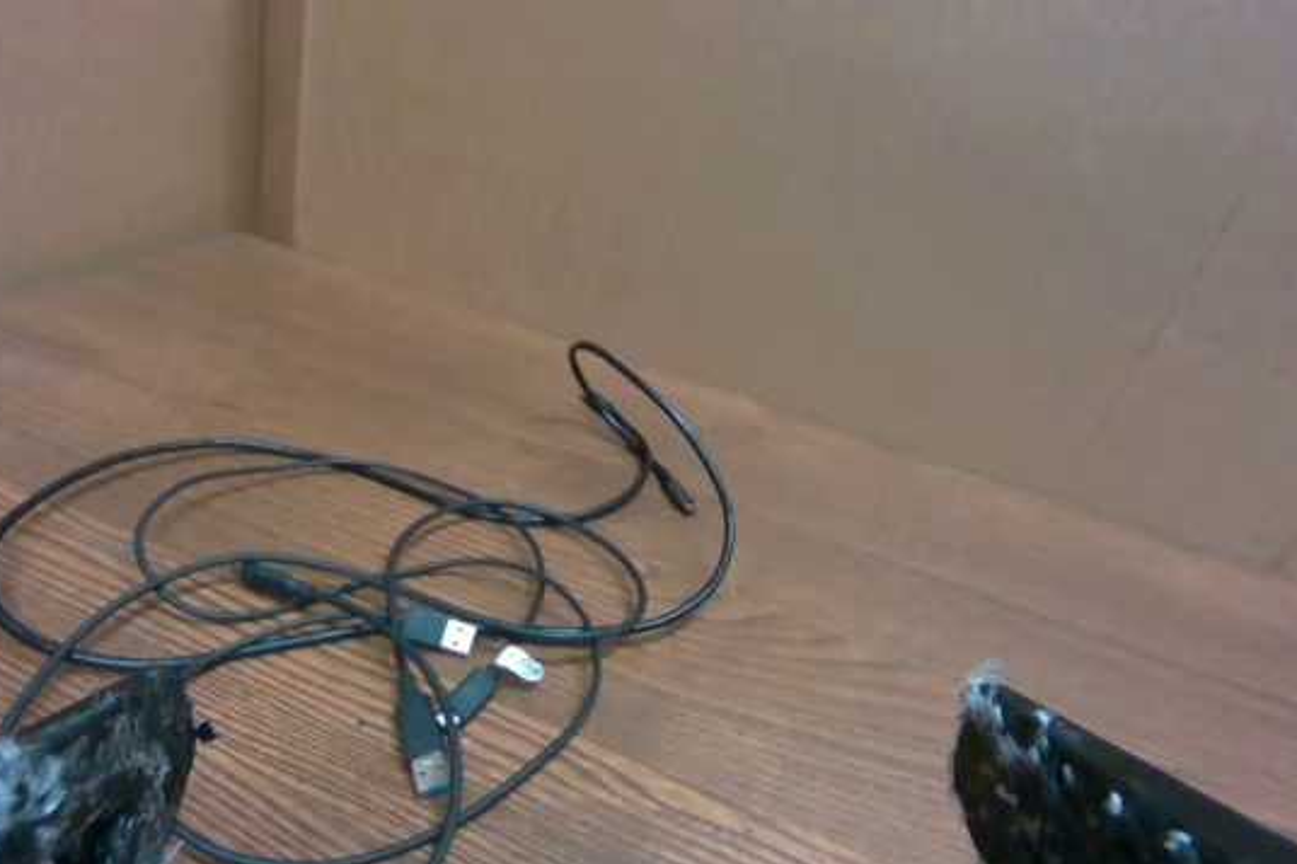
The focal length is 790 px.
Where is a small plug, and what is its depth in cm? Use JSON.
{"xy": [429, 628], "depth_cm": 33.2}
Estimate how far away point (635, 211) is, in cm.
60.3
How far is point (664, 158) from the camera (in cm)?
58.0
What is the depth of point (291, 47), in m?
0.664
